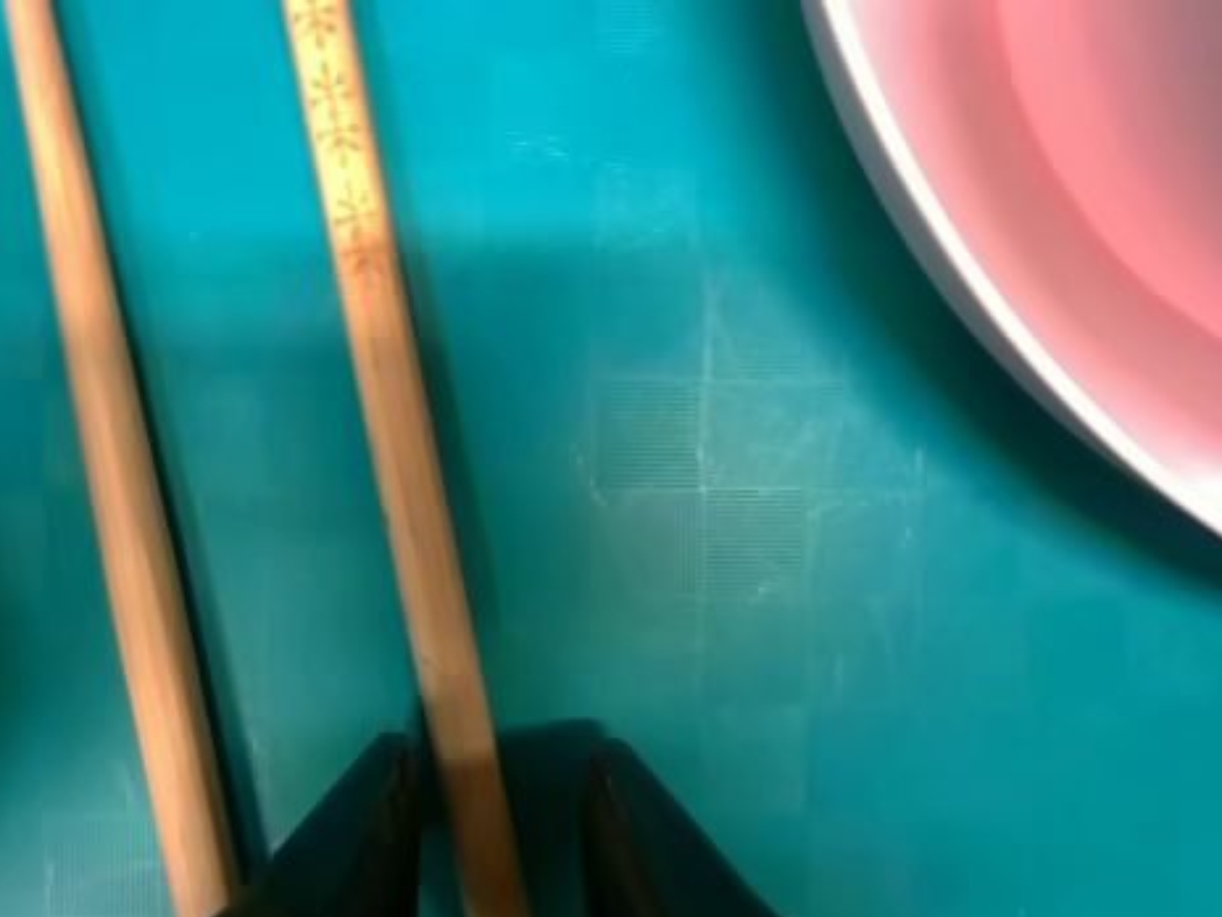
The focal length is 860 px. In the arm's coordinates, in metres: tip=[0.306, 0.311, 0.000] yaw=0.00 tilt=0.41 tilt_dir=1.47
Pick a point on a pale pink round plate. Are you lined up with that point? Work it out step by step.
Pale pink round plate: at (1099, 135)
Spot straight below the gripper: (496, 783)
Offset right in the image ≈ 0.067 m
Offset up in the image ≈ 0.073 m
Image right, in the arm's axes = (cos(yaw), sin(yaw)) = (cos(0.00), sin(0.00)) = (1.000, 0.000)
Image up, in the arm's axes = (-sin(yaw), cos(yaw)) = (0.000, 1.000)
Move = offset right × image right + offset up × image up = 0.067 × (1.000, 0.000) + 0.073 × (0.000, 1.000) = (0.067, 0.073) m
New position = tip + move = (0.306, 0.311) + (0.067, 0.073) = (0.373, 0.384) m
Distance to move = √(0.067² + 0.073²) = 0.099 m
Lined up (within 0.02 m)? 0.099 ≥ 0.02, so no
